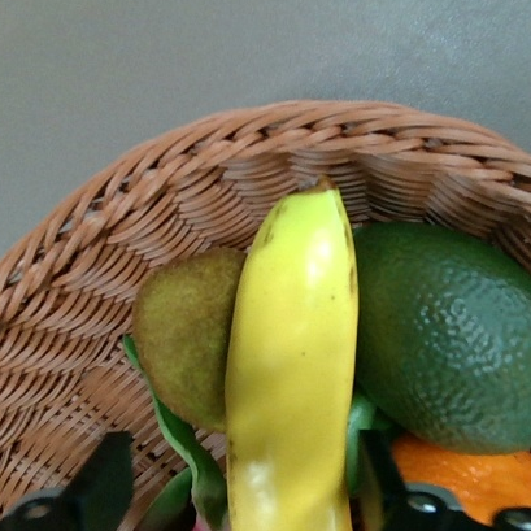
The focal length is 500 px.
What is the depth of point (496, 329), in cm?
14.2
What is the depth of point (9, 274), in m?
0.16
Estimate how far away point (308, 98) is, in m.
0.21
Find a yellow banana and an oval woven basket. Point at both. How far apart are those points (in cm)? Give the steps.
Yellow banana: pixel (290, 374), depth ~ 13.6 cm
Oval woven basket: pixel (4, 405), depth ~ 19.8 cm
Offset across the image ~ 11.5 cm
Depth offset = 19.8 - 13.6 = 6.2 cm
Distance = sqrt(offset across the image**2 + depth offset**2) = sqrt(11.5**2 + 6.2**2) = 13.1 cm
